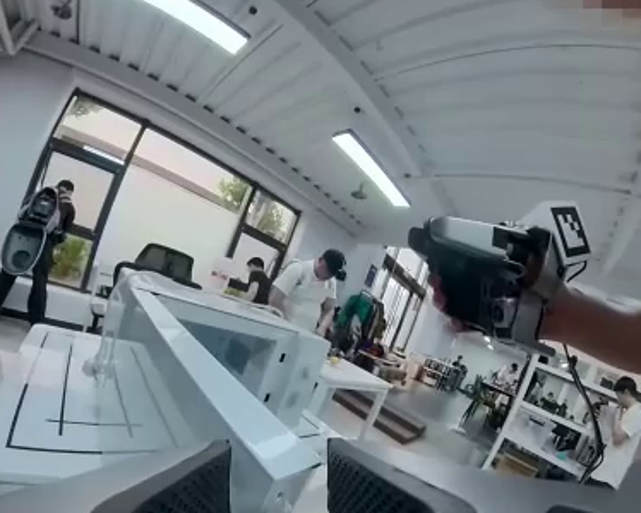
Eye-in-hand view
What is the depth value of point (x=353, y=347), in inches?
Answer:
185.6 in
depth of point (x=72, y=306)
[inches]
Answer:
82.1 in
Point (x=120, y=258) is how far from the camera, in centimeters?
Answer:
267.1 cm
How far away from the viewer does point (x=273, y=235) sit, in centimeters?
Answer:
421.5 cm
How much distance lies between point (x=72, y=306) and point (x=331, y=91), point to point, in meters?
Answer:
3.462 m
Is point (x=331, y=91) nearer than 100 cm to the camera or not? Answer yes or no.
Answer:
no
